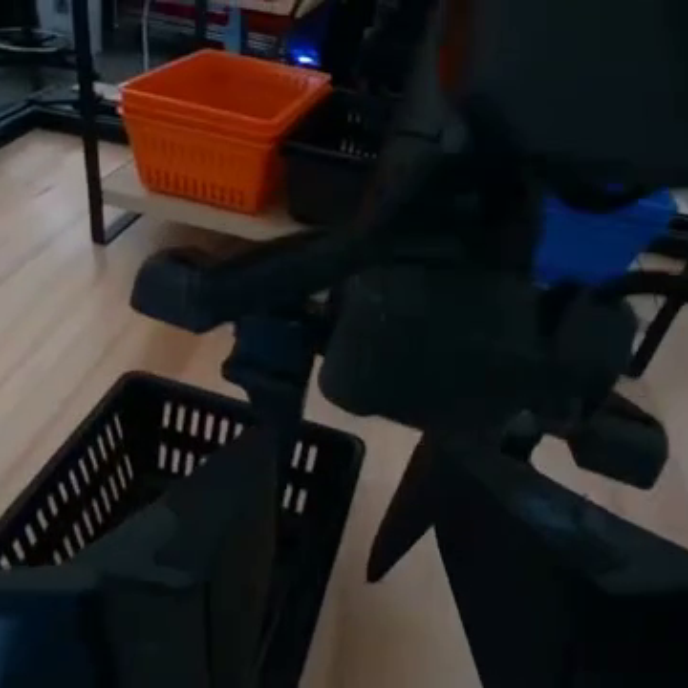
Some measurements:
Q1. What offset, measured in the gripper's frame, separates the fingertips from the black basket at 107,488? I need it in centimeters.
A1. left: 9.8, down: 9.5, forward: 13.7

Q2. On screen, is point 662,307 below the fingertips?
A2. no

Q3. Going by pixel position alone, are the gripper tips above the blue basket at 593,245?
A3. no

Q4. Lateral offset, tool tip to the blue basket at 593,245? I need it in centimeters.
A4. right: 17.2

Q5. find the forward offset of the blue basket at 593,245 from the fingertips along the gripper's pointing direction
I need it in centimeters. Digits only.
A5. 29.6

